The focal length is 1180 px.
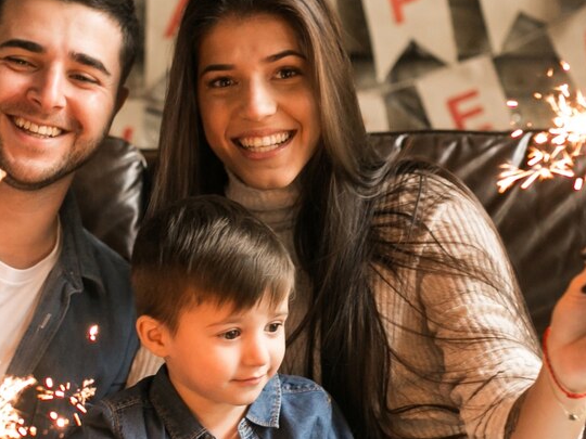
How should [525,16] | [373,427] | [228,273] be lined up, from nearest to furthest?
[228,273], [373,427], [525,16]

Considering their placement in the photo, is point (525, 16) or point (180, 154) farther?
point (525, 16)

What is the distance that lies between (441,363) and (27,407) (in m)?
0.59

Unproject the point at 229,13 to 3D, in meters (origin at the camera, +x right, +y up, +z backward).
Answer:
(-0.10, 0.31, -1.76)

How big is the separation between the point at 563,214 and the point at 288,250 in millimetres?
597

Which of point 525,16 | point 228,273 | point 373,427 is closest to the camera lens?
point 228,273

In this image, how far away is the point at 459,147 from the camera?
7.15 ft

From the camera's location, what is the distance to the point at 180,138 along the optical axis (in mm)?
1840

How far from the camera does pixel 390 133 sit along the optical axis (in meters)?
2.22

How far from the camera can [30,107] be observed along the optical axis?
1670mm

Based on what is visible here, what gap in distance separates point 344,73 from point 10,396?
681 mm

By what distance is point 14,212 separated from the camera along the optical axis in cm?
172

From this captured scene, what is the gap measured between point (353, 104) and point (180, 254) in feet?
1.57

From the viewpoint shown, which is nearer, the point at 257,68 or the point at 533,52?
the point at 257,68

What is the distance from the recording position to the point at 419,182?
71.0 inches

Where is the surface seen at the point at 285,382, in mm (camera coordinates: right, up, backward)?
(-10, -220, -1590)

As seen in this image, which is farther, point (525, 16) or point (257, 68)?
point (525, 16)

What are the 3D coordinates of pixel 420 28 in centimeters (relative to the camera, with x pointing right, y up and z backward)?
(35, 53, -333)

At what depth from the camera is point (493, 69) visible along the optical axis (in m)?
3.39

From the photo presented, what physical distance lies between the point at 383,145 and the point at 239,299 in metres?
0.81

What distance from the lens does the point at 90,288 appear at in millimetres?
1757

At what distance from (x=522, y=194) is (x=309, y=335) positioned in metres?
0.60

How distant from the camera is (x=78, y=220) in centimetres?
181
